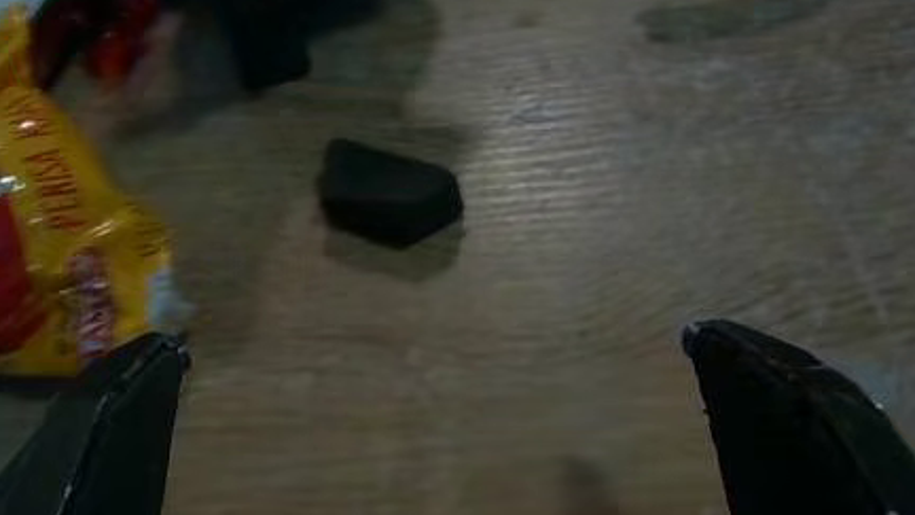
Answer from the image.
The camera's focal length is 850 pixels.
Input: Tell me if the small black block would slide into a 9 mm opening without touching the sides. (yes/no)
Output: No
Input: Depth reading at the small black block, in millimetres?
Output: 180
